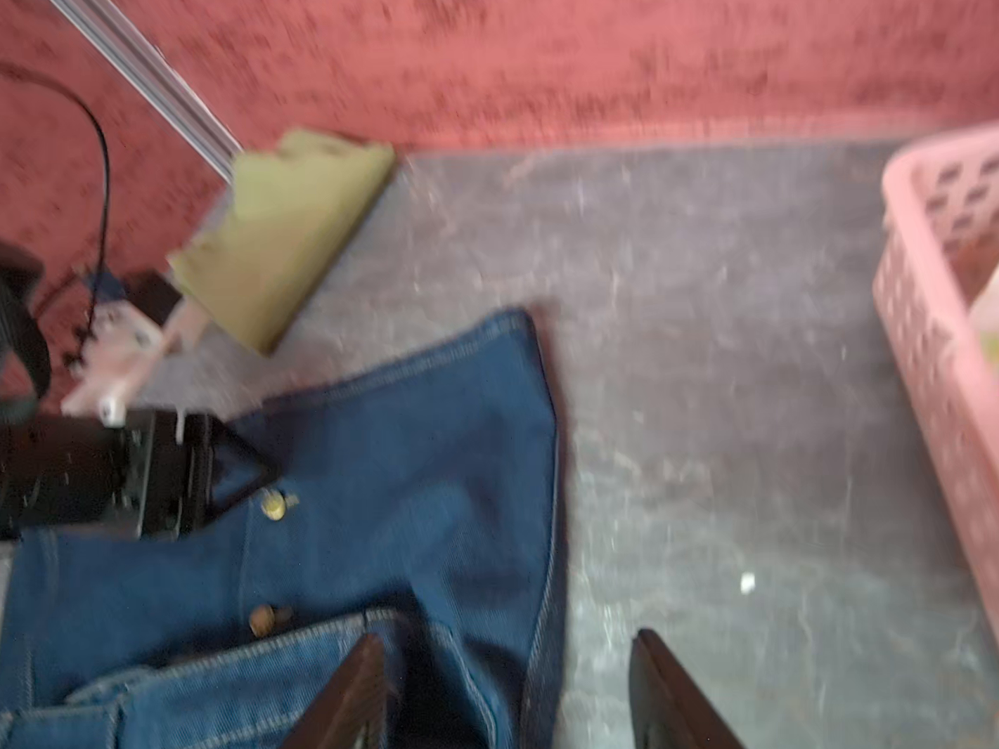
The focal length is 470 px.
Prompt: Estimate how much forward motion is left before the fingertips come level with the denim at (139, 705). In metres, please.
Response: 0.117 metres.

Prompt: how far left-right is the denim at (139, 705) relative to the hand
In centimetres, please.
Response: Left by 22.5 centimetres.

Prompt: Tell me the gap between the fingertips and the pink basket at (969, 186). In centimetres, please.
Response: 27.4 centimetres.

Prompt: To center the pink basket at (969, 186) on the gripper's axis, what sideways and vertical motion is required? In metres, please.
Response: Right by 0.207 metres, up by 0.071 metres.

